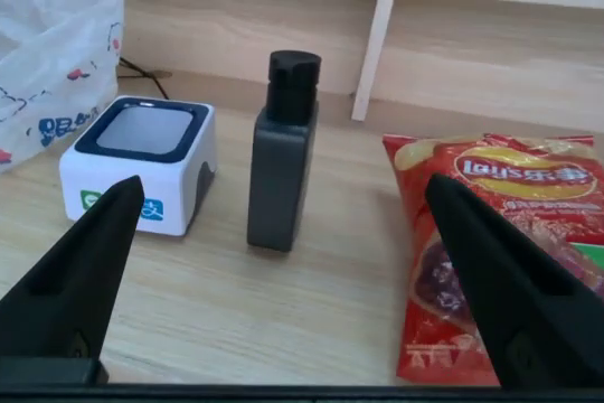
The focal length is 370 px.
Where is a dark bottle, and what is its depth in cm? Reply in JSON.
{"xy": [285, 127], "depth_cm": 21.5}
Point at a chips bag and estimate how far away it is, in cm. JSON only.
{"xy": [544, 180], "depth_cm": 24.6}
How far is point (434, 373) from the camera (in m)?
0.19
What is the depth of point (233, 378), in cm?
20.8
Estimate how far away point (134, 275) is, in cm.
26.0
